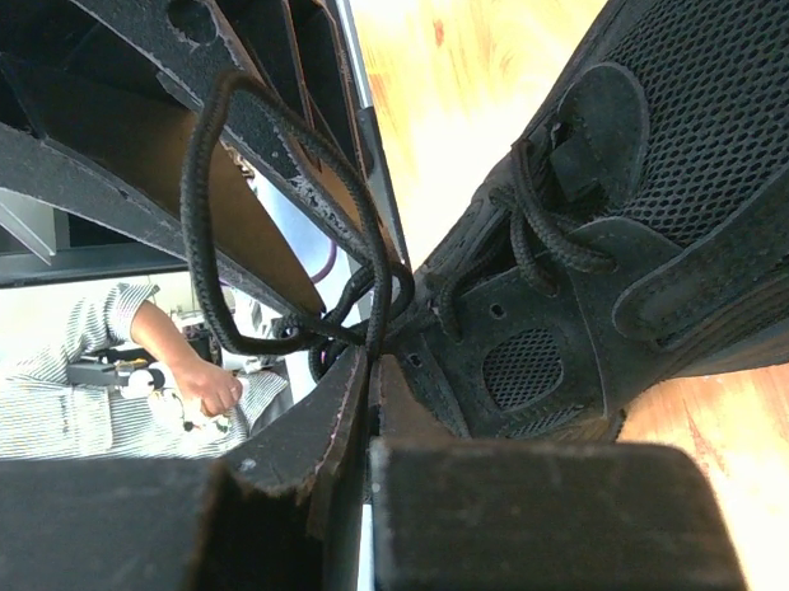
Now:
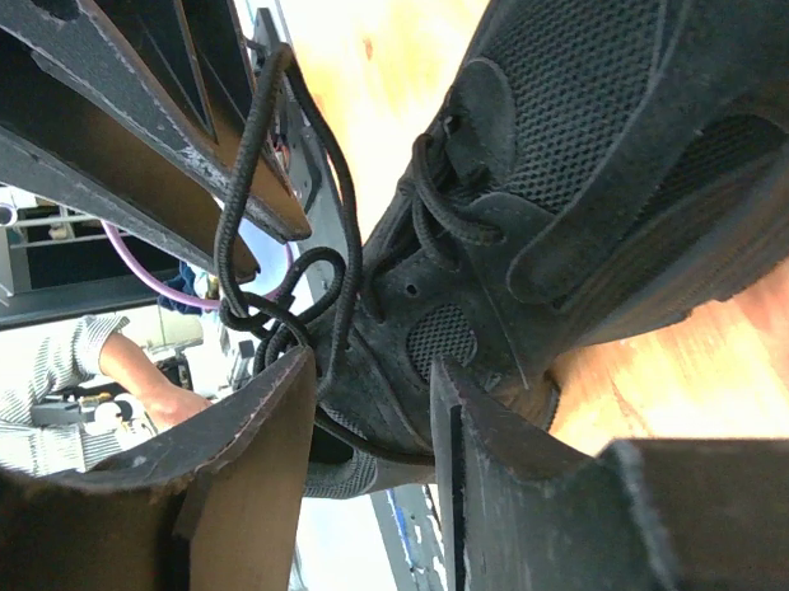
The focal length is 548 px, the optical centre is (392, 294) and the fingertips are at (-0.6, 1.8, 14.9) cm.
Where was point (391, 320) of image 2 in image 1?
[469, 340]
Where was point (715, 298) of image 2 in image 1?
out of view
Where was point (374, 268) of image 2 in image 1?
[455, 282]
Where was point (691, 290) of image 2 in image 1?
out of view
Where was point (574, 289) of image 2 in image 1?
[687, 327]
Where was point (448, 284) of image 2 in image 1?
[541, 308]
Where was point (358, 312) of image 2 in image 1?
[433, 327]
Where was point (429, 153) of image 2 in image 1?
[530, 161]
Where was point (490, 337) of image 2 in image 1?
[580, 368]
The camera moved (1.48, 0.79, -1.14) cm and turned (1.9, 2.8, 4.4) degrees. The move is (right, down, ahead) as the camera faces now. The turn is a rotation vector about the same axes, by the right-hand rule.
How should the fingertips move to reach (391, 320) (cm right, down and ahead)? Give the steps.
In image 1: (469, 340)
Lens distortion: small
Corrected for the turn = (469, 340) rotated by (-1.9, -2.8, -4.4) degrees = (446, 353)
Shift in x = 446 - 391 = 55 px
Pixels from centre = 446 - 392 = 54 px
Depth = (focal length * move right - pixels from centre * move ahead) / shift = (548 * 1.48 - 54 * (-1.14)) / 55 = (811.04 - (-61.56)) / 55 = 872.6 / 55 = 15.9 cm
Right of the camera = (x - centre x) * depth / focal length = (391 - 392) * 15.9 / 548 = 0.0 cm
Down from the camera = (y - centre y) * depth / focal length = (320 - 294) * 15.9 / 548 = 0.8 cm
From the fingertips = (right, down, depth) - fingertips = (0.0, 0.8, 15.9) - (-0.6, 1.8, 14.9) = (0.6, -1.0, 1.0) cm
Between the fingers? maybe
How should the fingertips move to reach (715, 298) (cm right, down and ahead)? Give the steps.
In image 1: out of view, so can't triangulate
Depth by eye ~ 14.9 cm
Right of the camera = (x - centre x) * depth / focal length = (715 - 392) * 14.9 / 548 = 8.8 cm
Down from the camera = (y - centre y) * depth / focal length = (298 - 294) * 14.9 / 548 = 0.1 cm
From the fingertips = (right, down, depth) - fingertips = (8.8, 0.1, 14.9) - (-0.6, 1.8, 14.9) = (9.4, -1.7, 0.0) cm
Between the fingers? no
